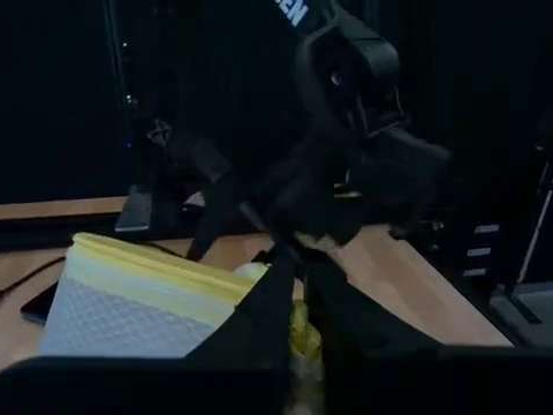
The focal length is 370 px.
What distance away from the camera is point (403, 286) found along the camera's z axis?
1.585ft

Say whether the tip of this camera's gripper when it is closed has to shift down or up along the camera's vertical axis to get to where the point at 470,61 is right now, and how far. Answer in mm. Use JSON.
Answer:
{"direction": "up", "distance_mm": 247}

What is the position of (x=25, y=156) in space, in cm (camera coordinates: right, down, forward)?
(-77.7, -15.9, 110.5)

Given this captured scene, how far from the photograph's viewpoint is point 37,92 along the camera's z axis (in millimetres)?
1039

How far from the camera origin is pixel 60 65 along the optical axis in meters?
1.020

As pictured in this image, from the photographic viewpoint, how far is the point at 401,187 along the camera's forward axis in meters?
0.327

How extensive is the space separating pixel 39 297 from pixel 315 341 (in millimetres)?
461

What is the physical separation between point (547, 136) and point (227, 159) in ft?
1.955

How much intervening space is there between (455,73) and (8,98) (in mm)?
1152

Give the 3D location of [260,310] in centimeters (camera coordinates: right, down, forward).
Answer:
(-0.3, 2.0, 7.1)

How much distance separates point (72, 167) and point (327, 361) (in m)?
1.254

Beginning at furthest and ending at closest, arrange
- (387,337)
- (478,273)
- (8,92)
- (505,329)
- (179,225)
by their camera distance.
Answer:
1. (8,92)
2. (478,273)
3. (179,225)
4. (505,329)
5. (387,337)

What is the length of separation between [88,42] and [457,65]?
940 mm

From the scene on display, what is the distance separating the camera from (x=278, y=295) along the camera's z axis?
0.079 meters

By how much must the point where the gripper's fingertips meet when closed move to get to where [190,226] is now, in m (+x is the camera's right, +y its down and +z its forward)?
(-0.137, 0.009, 0.462)

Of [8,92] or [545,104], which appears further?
[8,92]

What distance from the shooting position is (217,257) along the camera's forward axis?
1.742ft

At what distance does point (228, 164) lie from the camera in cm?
31.5

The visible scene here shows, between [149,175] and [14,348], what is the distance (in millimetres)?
274

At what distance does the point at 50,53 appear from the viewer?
1.006m

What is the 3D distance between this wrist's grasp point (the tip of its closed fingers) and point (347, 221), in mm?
188

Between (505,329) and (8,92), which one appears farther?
(8,92)

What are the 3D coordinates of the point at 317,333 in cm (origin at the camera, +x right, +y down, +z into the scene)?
(0.9, 2.8, 8.2)

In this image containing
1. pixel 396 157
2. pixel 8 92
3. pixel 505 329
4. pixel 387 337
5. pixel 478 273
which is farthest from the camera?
pixel 8 92

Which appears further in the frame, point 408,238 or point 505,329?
point 408,238

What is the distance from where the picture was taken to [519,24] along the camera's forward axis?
0.589 meters

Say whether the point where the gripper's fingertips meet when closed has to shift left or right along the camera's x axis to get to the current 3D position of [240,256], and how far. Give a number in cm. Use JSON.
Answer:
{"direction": "left", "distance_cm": 5.6}
